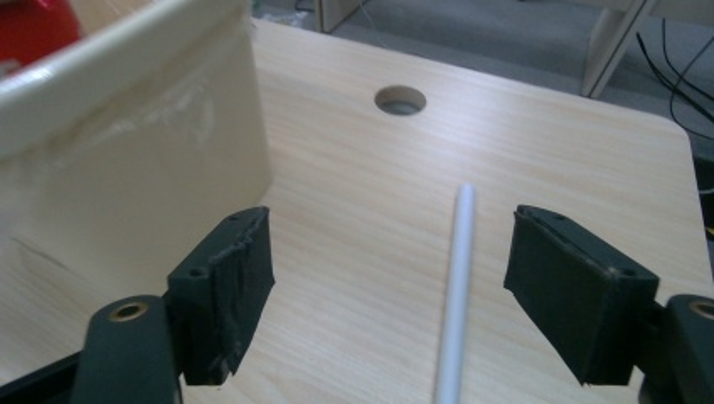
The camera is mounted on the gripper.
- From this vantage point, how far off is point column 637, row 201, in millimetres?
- 278 mm
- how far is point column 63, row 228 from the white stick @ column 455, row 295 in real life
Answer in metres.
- 0.20 m
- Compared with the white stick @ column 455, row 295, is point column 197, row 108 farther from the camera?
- nope
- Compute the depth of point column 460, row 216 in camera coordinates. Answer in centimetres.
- 26 cm
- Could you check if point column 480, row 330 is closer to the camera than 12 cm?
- nope
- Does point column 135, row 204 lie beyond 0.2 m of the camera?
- nope
